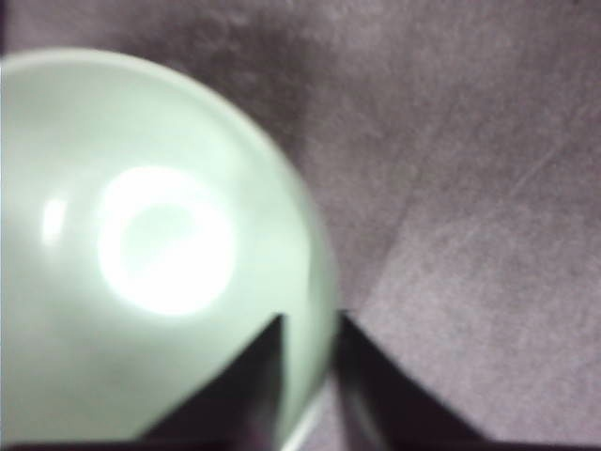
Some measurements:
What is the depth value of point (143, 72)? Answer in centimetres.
11.5 centimetres from the camera.
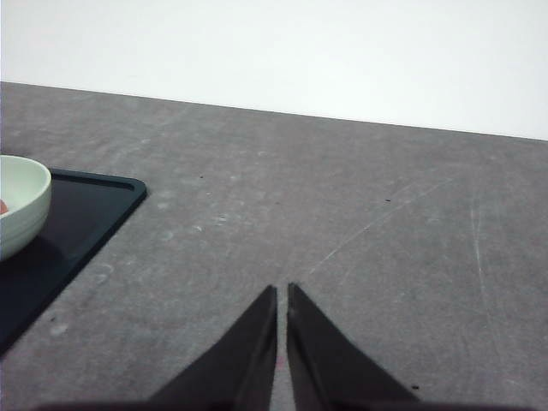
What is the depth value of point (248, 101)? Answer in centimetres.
71.4 centimetres from the camera.
